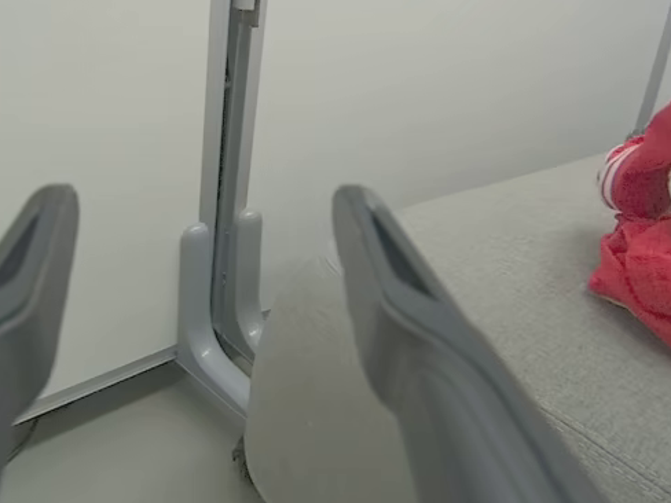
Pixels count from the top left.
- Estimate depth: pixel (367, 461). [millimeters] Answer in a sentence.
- It's 501 mm away.
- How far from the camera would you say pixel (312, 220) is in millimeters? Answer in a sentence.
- Its depth is about 936 mm.
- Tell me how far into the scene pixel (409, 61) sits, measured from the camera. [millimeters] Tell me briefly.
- Maybe 930 mm.
